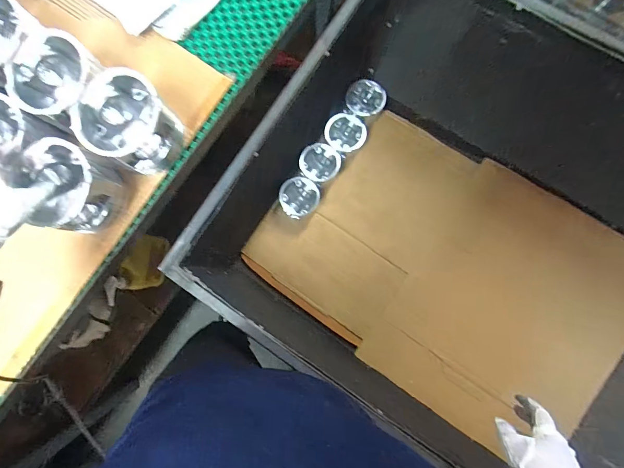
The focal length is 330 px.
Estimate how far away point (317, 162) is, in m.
0.991
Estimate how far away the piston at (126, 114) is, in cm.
46.1
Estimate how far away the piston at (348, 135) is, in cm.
101.3
